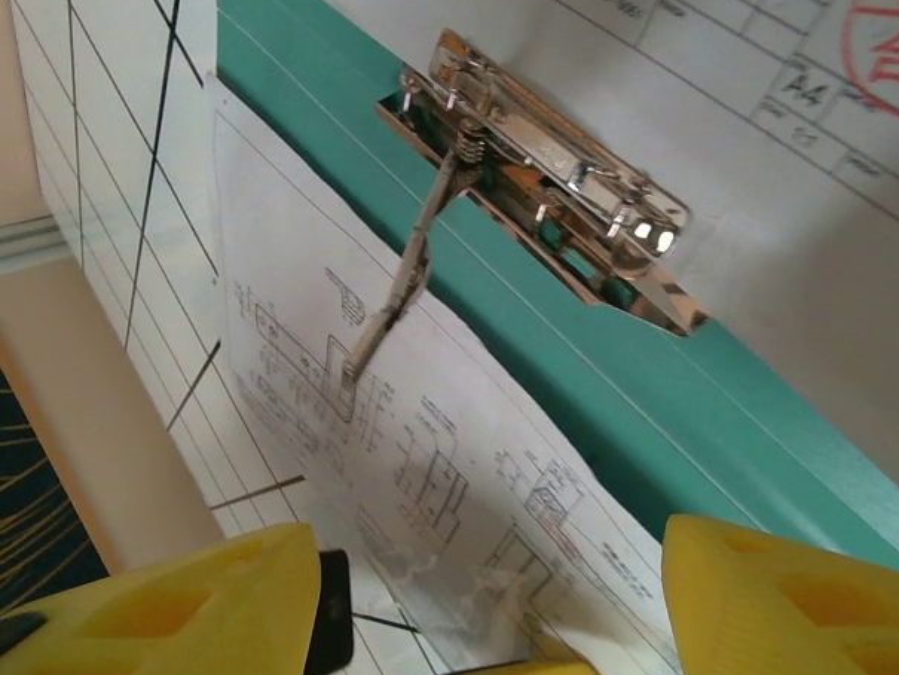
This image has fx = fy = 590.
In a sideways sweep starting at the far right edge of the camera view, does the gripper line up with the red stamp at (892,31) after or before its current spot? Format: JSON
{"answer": "before"}
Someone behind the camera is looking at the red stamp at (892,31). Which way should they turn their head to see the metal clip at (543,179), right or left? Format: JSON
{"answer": "left"}
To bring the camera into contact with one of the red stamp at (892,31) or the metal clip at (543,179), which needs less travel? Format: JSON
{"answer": "the red stamp"}
